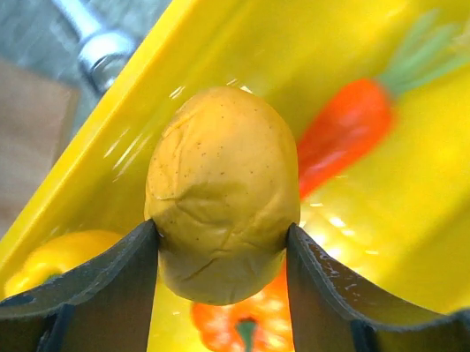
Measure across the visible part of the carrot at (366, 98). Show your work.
Physical size ≈ 3.6 cm
Endpoints: (351, 82), (391, 126)
Size in the image = √((391 − 351)² + (126 − 82)²) = 59 px
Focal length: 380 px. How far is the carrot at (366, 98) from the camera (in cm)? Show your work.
Depth = focal length × physical size / size in the image = 380 × 3.6 / 59 = 23.2 cm
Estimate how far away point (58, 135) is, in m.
0.278
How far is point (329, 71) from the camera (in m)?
0.260
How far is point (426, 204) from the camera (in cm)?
27.0
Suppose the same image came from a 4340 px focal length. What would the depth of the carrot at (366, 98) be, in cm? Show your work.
Depth = focal length × physical size / size in the image = 4340 × 3.6 / 59 = 264.8 cm
